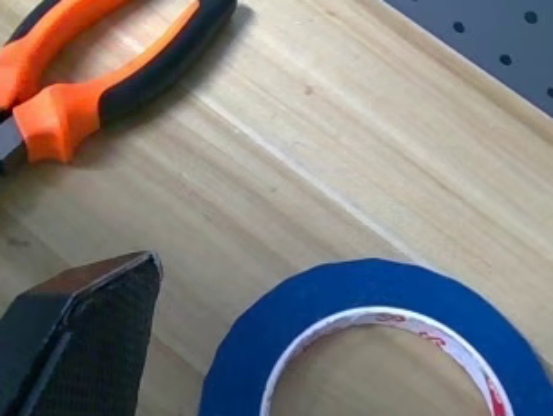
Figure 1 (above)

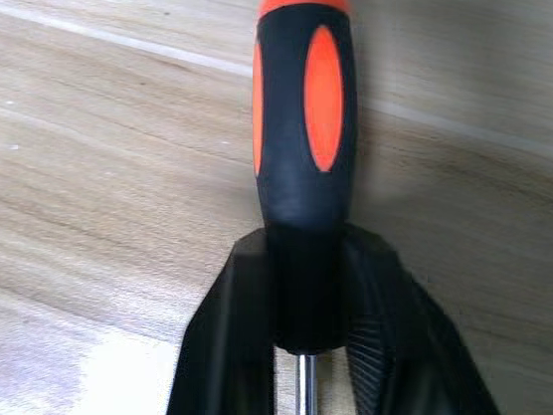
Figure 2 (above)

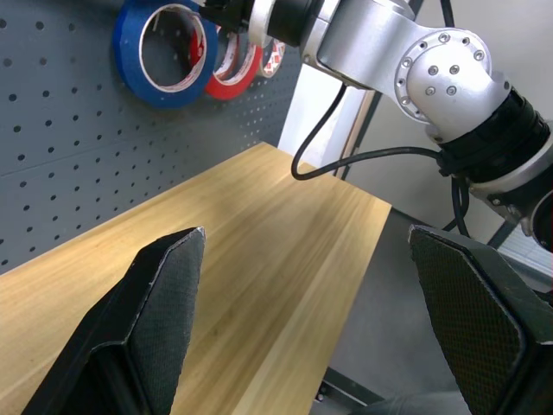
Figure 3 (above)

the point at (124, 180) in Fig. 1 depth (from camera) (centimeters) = 25.1
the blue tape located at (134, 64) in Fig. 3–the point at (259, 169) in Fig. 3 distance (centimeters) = 32.5
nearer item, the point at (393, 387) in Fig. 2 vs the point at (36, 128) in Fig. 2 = point at (393, 387) in Fig. 2
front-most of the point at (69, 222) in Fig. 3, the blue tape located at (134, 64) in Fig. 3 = blue tape located at (134, 64) in Fig. 3
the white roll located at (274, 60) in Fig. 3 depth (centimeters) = 52.1
